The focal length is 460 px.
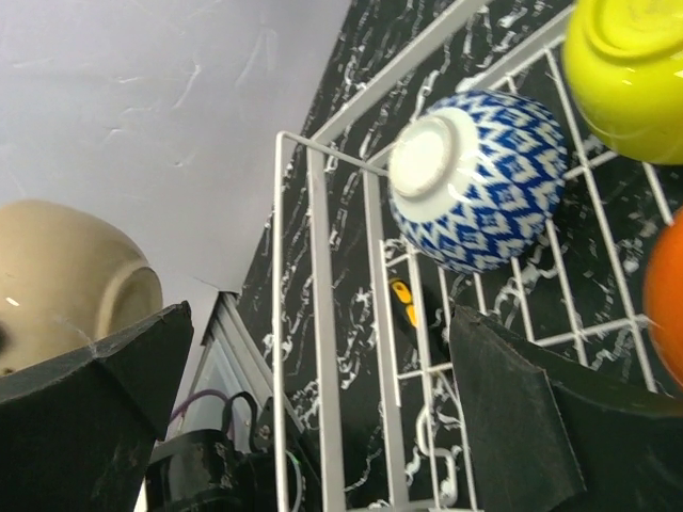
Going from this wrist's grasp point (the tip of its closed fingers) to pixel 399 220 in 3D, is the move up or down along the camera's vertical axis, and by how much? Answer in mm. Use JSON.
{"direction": "up", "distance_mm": 42}

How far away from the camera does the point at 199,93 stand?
56.1 cm

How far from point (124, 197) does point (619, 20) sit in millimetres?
544

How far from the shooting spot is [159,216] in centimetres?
60.3

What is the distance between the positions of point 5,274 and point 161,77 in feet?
1.32

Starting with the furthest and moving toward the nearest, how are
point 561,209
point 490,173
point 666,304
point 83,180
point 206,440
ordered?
point 83,180, point 206,440, point 561,209, point 490,173, point 666,304

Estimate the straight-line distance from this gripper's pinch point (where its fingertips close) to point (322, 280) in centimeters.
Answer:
16.3

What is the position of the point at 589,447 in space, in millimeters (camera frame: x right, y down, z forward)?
(36, 28, 66)

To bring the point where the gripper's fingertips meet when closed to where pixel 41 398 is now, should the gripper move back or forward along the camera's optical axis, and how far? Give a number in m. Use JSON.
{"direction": "back", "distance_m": 0.075}

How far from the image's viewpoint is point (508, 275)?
32.0 cm

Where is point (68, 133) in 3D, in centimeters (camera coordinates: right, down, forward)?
(-30.6, -13.7, 51.7)

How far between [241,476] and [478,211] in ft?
1.00

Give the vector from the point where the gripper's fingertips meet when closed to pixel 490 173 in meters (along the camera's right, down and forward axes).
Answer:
(0.086, -0.063, 0.094)

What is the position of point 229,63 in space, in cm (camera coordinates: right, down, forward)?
(-13.5, -23.3, 56.1)

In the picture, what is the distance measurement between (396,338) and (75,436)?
329 millimetres

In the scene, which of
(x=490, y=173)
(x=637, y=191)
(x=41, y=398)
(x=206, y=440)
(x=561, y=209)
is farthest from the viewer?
(x=206, y=440)

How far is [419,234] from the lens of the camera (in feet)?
0.91

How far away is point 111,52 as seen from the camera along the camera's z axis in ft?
1.65

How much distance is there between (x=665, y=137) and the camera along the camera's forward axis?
0.642 ft

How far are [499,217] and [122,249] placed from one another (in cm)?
19.9

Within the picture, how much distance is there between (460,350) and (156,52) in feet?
1.72

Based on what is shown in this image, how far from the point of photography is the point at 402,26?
473mm

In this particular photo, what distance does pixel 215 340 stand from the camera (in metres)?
0.70

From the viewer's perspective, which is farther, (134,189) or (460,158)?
(134,189)

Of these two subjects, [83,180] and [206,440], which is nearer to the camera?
[206,440]

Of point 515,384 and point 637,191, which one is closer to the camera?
point 515,384

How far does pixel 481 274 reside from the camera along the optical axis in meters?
0.34
